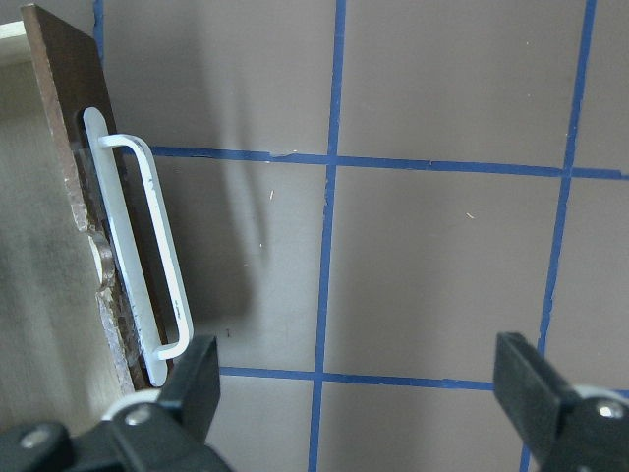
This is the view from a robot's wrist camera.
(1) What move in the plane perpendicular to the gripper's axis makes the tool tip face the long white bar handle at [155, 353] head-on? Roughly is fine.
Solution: left by 138 mm; down by 85 mm
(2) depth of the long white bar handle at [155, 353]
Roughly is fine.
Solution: approximately 338 mm
